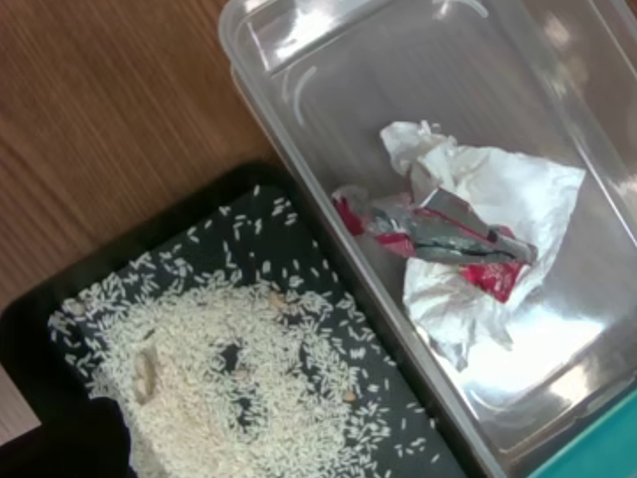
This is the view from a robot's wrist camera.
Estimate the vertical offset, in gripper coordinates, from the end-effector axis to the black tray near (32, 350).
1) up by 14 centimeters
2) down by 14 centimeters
2)
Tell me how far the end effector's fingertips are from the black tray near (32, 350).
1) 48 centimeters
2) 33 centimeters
2)
